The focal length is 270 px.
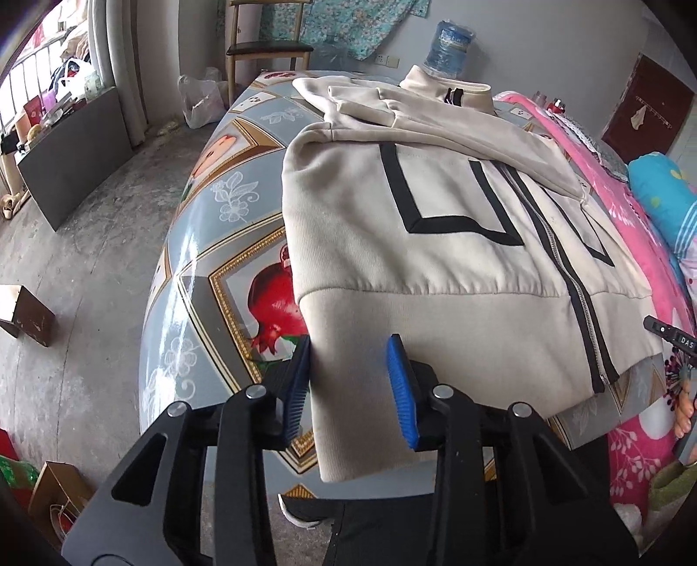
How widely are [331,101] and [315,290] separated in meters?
0.263

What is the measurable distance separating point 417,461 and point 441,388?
0.212 ft

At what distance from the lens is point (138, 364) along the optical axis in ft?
1.616

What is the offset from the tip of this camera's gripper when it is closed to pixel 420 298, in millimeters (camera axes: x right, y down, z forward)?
(38, -23, 13)

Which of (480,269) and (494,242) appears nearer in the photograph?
(480,269)

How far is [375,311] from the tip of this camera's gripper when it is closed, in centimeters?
2.2

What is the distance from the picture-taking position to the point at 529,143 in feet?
1.198

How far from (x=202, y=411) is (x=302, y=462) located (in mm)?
61

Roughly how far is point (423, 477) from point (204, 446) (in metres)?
0.106

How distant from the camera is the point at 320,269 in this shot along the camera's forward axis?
13.5 cm

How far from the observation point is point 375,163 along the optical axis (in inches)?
8.88

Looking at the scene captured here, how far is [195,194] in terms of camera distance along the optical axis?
0.197m

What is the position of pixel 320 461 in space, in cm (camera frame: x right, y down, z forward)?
(-1.3, 8.1, 9.7)

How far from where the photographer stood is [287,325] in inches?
5.44

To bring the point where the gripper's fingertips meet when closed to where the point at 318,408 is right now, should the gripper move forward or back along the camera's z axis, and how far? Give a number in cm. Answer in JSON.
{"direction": "back", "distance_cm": 2.5}

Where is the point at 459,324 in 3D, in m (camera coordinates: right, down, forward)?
(0.060, 0.026, 0.138)

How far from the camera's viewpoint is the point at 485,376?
122 mm

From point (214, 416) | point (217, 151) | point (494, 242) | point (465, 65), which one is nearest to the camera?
point (214, 416)

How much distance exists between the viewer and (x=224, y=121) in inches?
11.98

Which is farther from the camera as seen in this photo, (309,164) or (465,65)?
(465,65)

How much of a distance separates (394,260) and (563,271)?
17.4 cm

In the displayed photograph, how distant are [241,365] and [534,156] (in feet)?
1.551

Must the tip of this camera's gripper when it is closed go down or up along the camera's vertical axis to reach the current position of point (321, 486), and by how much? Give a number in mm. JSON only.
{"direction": "down", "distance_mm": 64}

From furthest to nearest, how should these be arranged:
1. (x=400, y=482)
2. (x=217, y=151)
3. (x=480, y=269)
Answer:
(x=217, y=151)
(x=480, y=269)
(x=400, y=482)

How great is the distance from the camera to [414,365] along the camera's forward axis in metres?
0.096

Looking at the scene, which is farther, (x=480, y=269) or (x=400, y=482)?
(x=480, y=269)

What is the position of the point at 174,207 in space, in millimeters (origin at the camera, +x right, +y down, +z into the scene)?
(-626, -245, 779)
